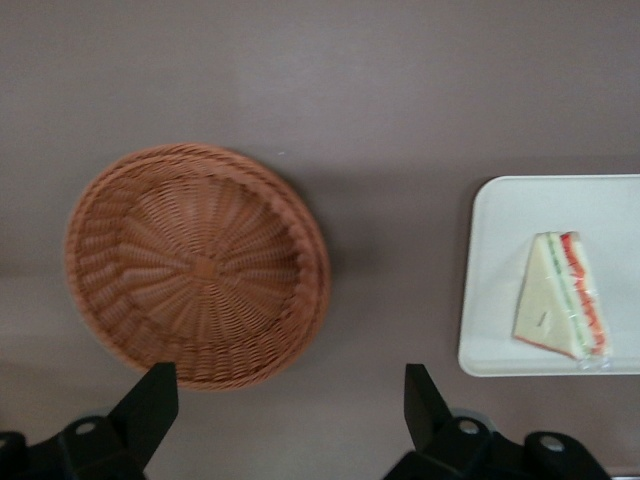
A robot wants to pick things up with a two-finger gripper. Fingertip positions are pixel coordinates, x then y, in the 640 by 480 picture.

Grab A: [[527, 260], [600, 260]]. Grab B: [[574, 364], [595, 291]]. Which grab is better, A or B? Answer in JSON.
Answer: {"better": "B", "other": "off_balance"}

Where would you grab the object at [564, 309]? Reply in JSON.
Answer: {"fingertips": [[546, 353], [609, 328]]}

